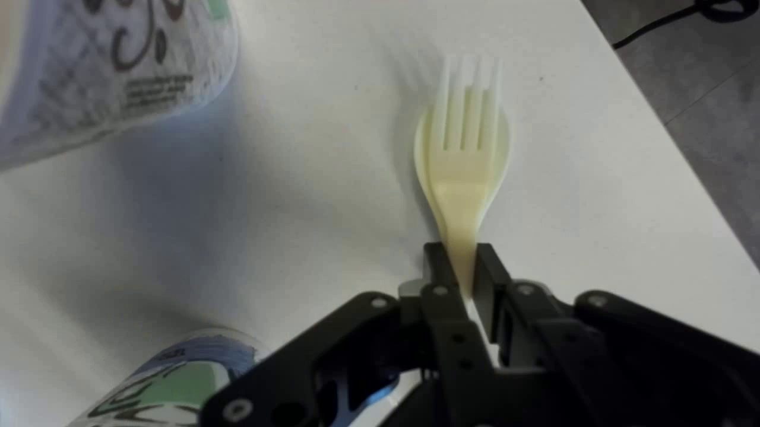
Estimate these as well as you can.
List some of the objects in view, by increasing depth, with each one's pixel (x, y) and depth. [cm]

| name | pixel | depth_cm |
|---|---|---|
| white paper cup | [73, 73] | 6.8 |
| white paper cup | [170, 389] | 14.3 |

